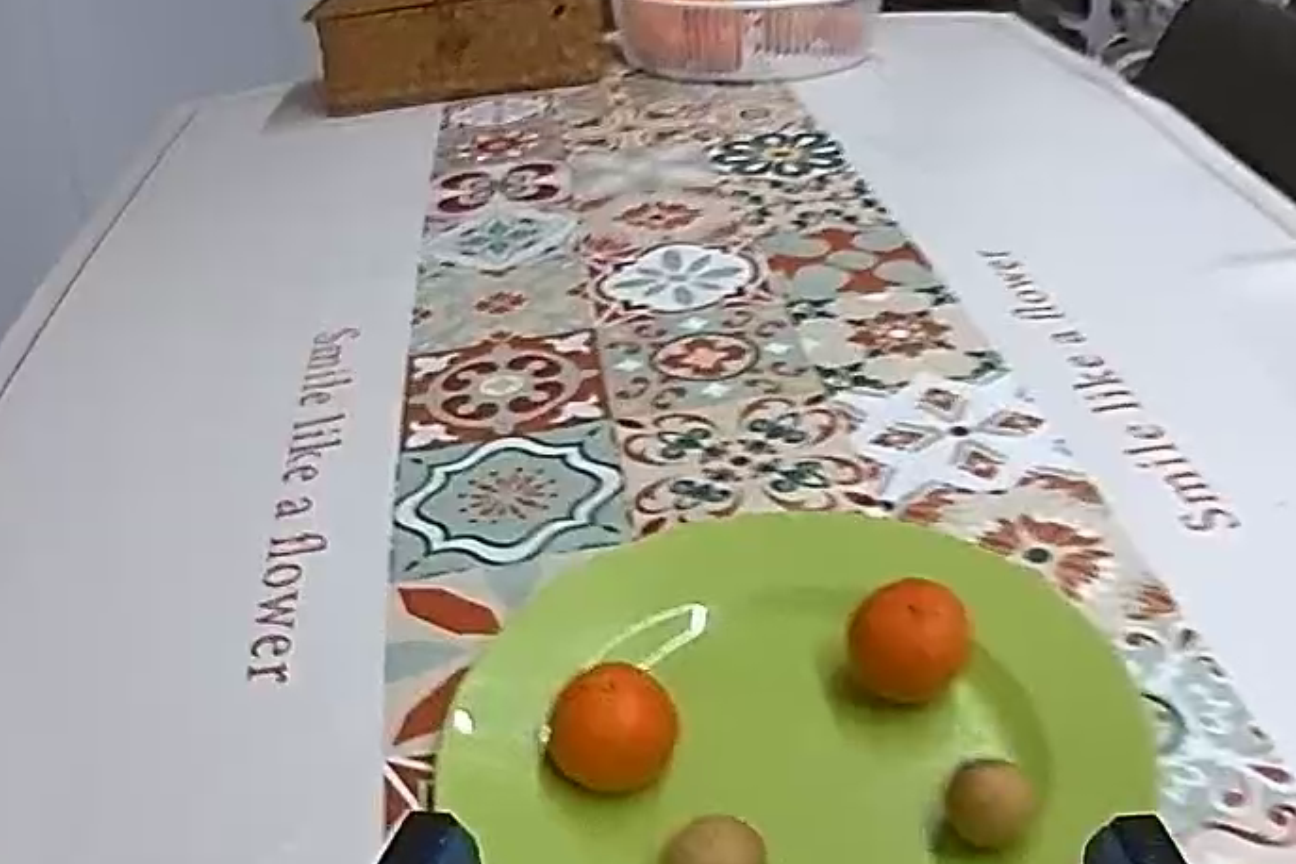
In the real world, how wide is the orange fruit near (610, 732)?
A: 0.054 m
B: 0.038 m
B
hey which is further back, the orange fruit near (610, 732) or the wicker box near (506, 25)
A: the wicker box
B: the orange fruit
A
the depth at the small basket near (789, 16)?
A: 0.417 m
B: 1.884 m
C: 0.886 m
C
